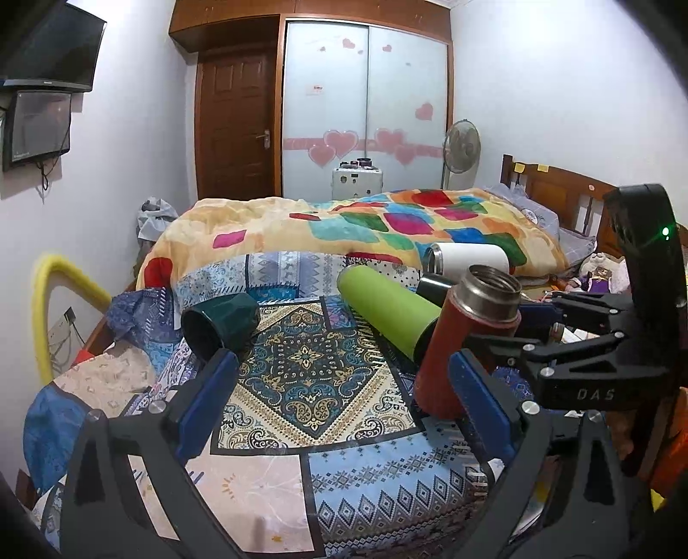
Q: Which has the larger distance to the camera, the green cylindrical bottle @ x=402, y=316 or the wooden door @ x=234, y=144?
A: the wooden door
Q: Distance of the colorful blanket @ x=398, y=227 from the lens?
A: 0.826 metres
